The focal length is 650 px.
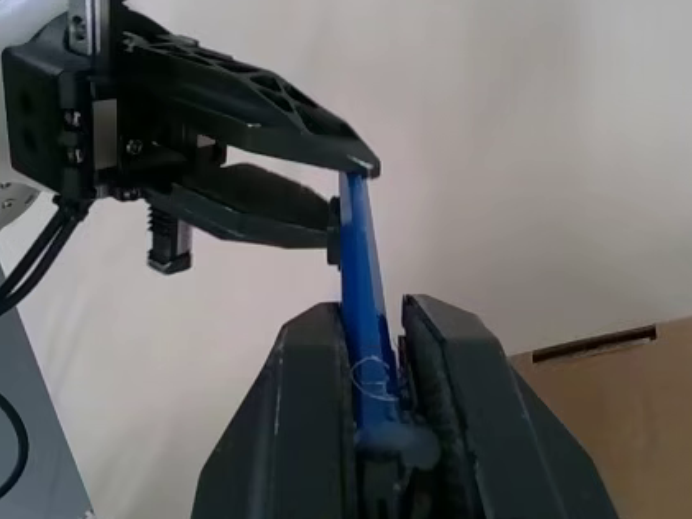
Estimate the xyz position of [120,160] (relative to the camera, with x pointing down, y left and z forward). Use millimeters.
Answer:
(-27, 62, 177)

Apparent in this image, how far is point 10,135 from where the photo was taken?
0.172m

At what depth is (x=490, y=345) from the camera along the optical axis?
0.254 ft

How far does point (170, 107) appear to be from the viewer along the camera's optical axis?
16.8 cm

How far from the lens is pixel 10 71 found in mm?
161

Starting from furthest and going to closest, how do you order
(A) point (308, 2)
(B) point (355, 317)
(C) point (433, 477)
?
(A) point (308, 2) > (B) point (355, 317) > (C) point (433, 477)

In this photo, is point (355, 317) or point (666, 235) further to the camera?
point (666, 235)

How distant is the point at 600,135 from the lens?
27.9cm

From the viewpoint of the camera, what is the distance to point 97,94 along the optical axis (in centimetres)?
16.3

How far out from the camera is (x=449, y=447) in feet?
0.217

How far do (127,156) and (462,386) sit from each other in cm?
13.6

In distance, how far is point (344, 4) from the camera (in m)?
0.409

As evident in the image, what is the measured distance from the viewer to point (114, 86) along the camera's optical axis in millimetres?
166

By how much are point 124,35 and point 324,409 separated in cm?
13.5

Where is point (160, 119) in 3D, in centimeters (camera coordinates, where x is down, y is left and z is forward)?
(-3.8, 5.0, 17.4)

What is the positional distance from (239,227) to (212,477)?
0.373 ft

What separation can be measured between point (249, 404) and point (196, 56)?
4.93 inches

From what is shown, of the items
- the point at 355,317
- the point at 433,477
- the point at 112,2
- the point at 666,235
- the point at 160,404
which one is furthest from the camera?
the point at 160,404

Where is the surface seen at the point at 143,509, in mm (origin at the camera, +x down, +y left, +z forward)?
(120, 97, 307)

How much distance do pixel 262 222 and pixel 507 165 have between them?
16.0 cm

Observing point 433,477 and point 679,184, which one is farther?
point 679,184

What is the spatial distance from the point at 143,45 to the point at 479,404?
5.56 inches

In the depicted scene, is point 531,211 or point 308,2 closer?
point 531,211
